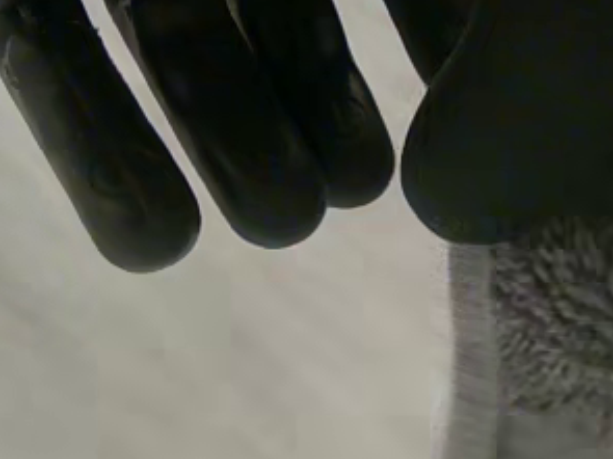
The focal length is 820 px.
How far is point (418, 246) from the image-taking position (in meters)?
0.705

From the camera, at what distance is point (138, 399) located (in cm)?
58.4

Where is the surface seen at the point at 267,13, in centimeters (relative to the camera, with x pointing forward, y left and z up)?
(13.5, 0.6, 3.5)

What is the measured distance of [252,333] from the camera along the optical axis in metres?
0.627

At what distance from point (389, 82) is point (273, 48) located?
620mm

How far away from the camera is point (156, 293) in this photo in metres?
0.609

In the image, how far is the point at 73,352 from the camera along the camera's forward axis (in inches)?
22.67

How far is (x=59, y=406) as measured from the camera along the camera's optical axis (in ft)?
1.846

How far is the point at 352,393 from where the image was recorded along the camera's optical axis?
64.6 centimetres

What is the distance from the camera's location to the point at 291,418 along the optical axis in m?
0.623

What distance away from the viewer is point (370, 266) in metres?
0.683

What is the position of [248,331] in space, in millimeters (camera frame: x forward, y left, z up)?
(627, 44, -78)

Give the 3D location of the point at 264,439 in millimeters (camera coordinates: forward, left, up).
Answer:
(611, 30, -158)
